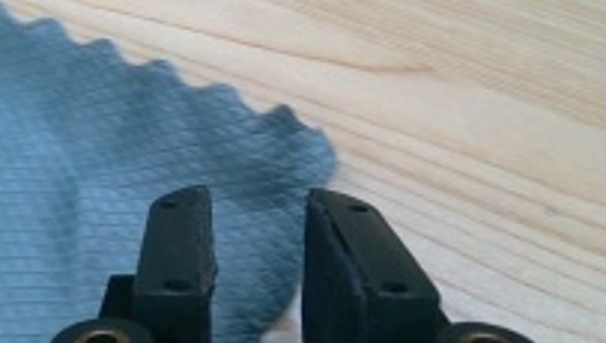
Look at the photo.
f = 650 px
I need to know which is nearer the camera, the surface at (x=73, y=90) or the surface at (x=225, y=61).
surface at (x=73, y=90)
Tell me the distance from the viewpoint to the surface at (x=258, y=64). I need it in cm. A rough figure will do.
16
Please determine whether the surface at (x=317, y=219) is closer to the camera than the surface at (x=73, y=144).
yes
